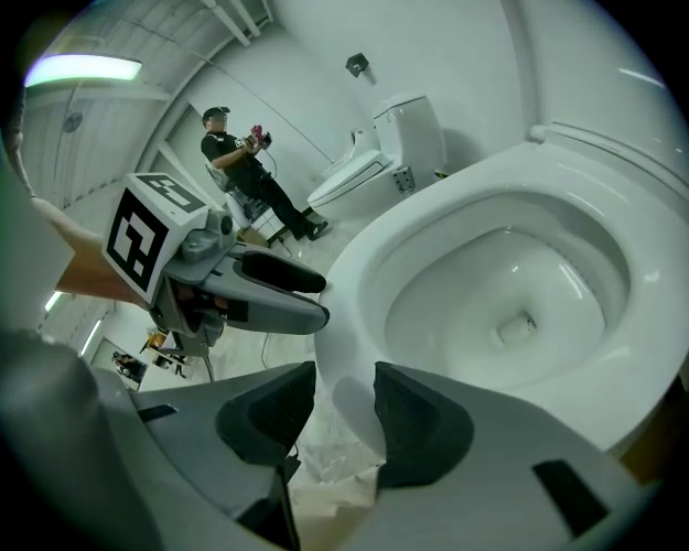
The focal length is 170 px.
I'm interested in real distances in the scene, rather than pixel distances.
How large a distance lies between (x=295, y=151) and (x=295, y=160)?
0.119 metres

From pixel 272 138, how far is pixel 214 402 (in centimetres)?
264.3

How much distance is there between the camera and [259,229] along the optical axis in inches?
100.34

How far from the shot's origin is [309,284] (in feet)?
0.627

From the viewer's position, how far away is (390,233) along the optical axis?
0.190 metres

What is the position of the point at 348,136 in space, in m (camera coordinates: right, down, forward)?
(0.040, -1.394, 1.370)

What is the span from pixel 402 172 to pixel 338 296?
25.25 inches

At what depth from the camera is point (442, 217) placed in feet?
0.635

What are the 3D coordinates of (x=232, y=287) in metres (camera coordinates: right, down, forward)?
(-0.079, 0.008, 0.104)

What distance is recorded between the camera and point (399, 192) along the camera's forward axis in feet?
2.266

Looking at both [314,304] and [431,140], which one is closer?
[314,304]

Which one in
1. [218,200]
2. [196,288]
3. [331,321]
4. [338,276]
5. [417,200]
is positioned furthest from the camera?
[218,200]

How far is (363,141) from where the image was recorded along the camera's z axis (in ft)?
4.269

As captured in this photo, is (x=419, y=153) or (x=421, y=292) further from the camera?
(x=419, y=153)

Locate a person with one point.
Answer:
[241, 170]

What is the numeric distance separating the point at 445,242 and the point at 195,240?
273mm

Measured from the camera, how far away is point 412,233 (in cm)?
20.0

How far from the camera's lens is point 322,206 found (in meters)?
0.808
